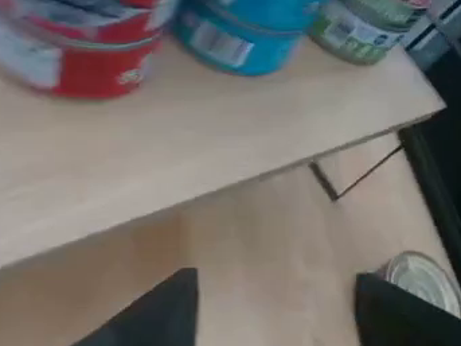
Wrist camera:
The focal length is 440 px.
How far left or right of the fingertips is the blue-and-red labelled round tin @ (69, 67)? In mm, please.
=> left by 77
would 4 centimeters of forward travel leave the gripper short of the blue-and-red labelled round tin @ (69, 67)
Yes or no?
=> yes
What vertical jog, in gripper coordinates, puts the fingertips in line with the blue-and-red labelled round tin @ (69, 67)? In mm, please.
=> up by 49
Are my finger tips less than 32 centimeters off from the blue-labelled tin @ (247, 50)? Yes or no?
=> yes
